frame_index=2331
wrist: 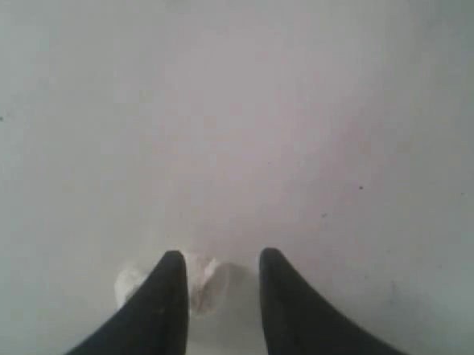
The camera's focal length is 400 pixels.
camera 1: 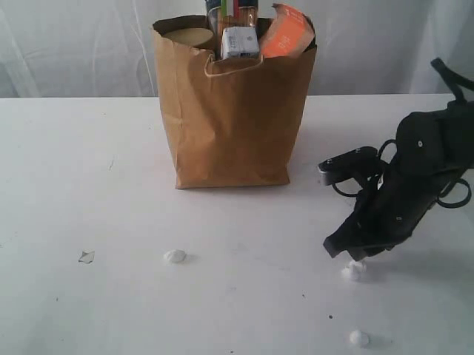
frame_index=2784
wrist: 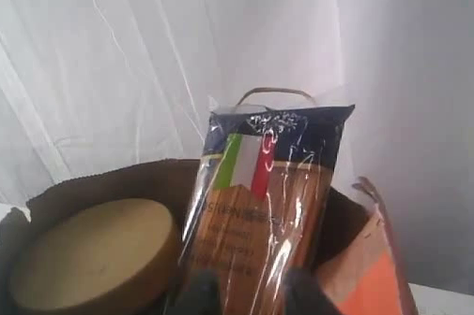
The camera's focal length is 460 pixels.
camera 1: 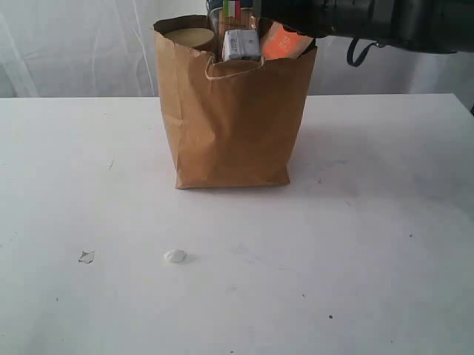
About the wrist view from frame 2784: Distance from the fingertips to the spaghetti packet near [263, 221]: 12.3 cm.
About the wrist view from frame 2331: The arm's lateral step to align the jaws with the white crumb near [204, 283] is 0.5 cm to the left.
